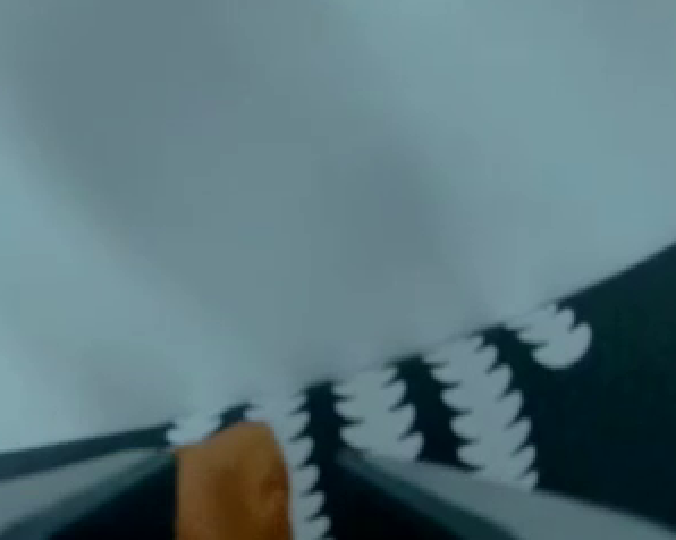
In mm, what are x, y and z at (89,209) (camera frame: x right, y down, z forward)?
(-178, -48, 205)

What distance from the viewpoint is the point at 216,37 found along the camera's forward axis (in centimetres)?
19.2

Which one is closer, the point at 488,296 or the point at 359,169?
the point at 359,169

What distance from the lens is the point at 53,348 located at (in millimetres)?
224

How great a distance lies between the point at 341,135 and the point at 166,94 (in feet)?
0.39

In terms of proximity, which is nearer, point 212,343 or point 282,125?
point 282,125

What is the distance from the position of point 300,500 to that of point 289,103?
0.837 feet

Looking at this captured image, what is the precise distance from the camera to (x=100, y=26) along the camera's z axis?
0.17 m

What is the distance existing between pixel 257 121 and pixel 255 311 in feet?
0.43

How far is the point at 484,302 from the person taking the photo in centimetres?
25.6

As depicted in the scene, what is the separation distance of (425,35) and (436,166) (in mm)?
88

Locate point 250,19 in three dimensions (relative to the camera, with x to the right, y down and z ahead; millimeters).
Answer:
(-48, -165, 192)

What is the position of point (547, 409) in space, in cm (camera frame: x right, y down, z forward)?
(13.7, 8.5, 20.2)

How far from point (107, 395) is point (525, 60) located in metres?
0.42

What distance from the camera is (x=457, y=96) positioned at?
22.1 centimetres

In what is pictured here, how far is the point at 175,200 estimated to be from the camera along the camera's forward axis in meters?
0.21

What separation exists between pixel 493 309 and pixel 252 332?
0.18m

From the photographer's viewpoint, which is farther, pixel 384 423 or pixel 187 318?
pixel 187 318

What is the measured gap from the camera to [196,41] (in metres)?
0.19

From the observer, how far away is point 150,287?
22.4 centimetres

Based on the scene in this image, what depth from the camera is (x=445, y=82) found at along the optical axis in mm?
218
